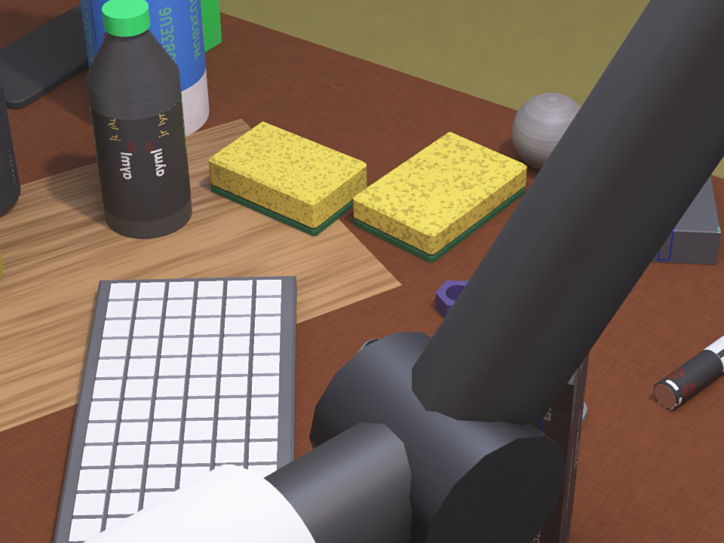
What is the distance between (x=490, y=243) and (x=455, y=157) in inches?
3.02

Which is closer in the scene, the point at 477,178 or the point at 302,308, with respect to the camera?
the point at 302,308

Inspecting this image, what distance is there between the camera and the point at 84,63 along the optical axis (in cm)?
126.3

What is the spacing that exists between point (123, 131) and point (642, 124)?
60.5cm

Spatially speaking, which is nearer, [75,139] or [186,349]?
[186,349]

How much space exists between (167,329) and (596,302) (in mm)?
520

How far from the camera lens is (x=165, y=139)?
104.3cm

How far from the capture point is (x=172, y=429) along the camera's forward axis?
0.907 m

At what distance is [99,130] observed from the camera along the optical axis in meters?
1.041

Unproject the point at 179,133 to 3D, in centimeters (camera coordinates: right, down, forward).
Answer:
(-12.3, -9.3, 105.4)

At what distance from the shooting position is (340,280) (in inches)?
41.13

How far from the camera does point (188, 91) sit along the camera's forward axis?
116.9 centimetres

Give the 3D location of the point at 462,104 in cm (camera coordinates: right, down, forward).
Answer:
(7.9, -13.1, 122.1)

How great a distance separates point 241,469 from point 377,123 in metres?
0.732

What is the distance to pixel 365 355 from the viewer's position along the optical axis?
1.768 feet

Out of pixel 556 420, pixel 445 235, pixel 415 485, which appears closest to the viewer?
pixel 415 485

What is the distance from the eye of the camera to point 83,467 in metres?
0.884
